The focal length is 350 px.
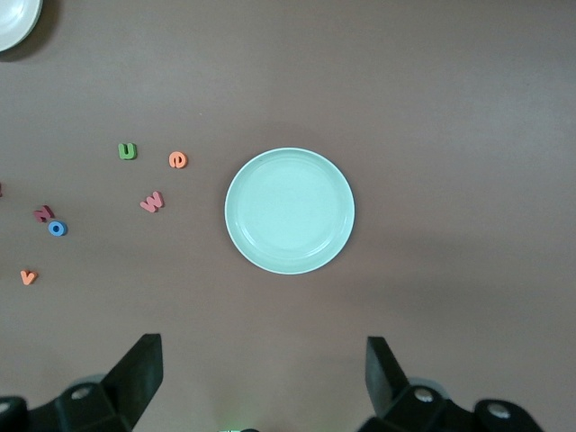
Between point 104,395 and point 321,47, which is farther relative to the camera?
point 321,47

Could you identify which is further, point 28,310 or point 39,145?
point 28,310

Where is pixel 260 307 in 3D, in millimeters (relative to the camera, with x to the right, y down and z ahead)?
(-51, 154, 597)

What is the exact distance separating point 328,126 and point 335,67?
8.4 centimetres

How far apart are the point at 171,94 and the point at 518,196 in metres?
0.56

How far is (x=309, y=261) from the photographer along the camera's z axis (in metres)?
0.56

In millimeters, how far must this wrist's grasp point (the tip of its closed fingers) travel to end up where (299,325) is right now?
458

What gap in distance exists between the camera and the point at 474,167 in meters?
0.54

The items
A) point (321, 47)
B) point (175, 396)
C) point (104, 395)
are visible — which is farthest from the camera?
point (175, 396)

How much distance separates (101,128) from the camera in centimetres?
53.9

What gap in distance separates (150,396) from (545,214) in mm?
627

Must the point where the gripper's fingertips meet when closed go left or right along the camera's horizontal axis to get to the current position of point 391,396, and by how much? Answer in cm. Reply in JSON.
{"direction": "right", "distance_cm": 4.4}

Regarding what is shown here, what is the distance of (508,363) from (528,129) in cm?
40.0

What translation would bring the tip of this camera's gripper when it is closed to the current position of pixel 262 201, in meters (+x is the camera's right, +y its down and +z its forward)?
(-0.033, -0.086, 0.389)

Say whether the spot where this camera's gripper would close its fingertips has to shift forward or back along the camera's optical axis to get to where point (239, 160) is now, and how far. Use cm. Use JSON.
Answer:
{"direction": "forward", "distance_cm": 38.1}

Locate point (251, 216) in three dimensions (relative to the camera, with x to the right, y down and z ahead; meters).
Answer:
(-0.062, -0.002, 0.558)

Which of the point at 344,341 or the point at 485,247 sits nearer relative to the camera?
the point at 485,247

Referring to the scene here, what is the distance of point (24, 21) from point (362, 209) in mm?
563

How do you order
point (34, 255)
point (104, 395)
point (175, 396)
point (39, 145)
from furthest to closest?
point (175, 396) > point (34, 255) > point (39, 145) > point (104, 395)

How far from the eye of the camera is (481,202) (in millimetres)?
550

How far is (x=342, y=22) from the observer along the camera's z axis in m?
0.50

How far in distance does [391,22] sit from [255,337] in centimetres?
54.3

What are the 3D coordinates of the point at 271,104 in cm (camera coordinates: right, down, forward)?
(-2.9, -17.0, 52.6)

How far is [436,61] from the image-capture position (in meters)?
0.51

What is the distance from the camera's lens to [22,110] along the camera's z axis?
21.10 inches

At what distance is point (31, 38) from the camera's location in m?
0.51

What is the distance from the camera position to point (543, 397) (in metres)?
0.62
